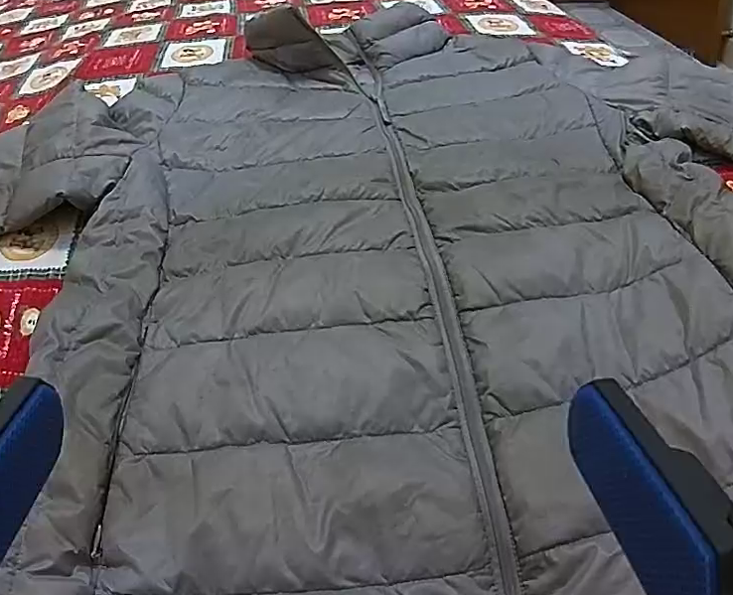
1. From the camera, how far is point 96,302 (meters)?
0.327 m.
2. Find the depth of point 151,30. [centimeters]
71.9 cm.
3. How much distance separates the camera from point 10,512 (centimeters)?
8.5 cm.
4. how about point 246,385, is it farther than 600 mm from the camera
No.
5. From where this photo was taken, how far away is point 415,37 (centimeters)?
58.6 cm.
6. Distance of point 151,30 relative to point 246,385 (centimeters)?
61.8 cm.
